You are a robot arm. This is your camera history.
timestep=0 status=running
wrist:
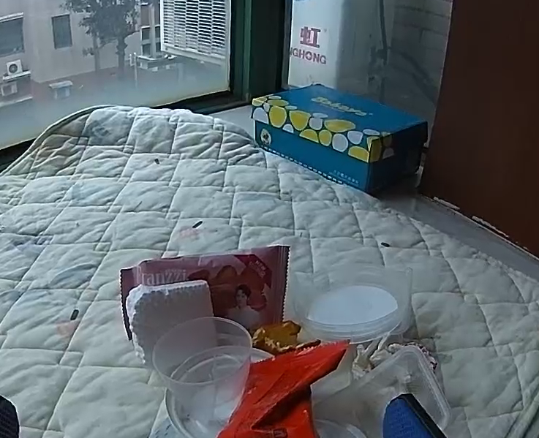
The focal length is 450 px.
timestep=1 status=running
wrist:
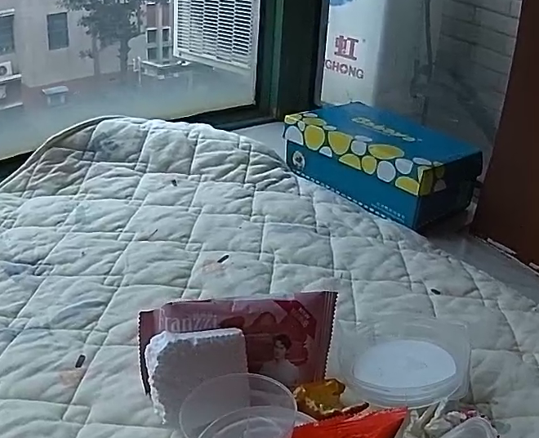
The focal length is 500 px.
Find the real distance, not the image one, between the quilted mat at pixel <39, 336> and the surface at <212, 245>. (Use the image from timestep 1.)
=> 20.1 cm
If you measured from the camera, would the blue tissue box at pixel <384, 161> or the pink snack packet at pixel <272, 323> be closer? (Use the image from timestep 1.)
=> the pink snack packet
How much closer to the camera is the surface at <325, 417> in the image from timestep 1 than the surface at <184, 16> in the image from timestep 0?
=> 49.8 cm
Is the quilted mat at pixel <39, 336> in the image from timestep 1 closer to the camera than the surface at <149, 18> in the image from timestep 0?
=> yes
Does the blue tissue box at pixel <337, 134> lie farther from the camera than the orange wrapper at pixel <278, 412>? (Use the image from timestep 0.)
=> yes
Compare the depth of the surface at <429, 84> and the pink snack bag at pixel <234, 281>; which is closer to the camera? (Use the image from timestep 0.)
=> the pink snack bag at pixel <234, 281>
